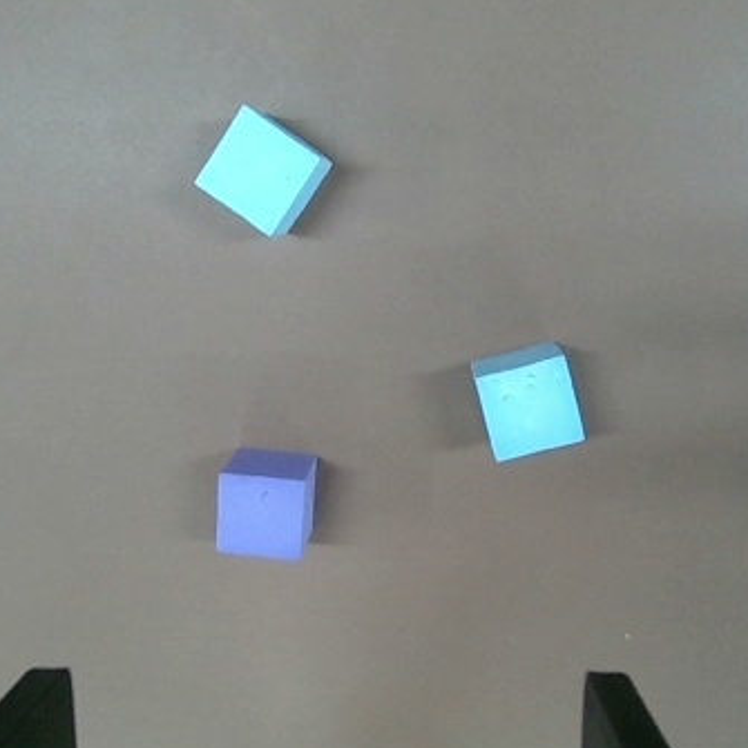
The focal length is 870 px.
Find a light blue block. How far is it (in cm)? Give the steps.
Pixel: (264, 173)
Opposite edges: (218, 144), (308, 203)
Span in the image = √((308 - 218)² + (203 - 144)²) = 108 px
Physical span ≈ 6.7 cm
Depth = focal length × physical span / span in the image = 870 × 6.7 / 108 = 54.0 cm
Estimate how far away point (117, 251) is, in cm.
62.6
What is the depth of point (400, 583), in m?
0.669
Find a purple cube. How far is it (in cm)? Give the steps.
Pixel: (264, 485)
Opposite edges: (260, 554), (270, 452)
Span in the image = √((270 - 260)² + (554 - 452)²) = 102 px
Physical span ≈ 7.4 cm
Depth = focal length × physical span / span in the image = 870 × 7.4 / 102 = 63.1 cm
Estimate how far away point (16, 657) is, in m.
0.704
